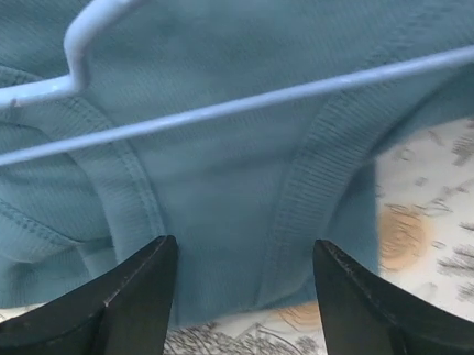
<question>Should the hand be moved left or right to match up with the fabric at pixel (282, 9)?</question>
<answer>Right</answer>
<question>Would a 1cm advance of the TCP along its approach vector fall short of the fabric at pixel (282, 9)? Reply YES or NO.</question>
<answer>YES</answer>
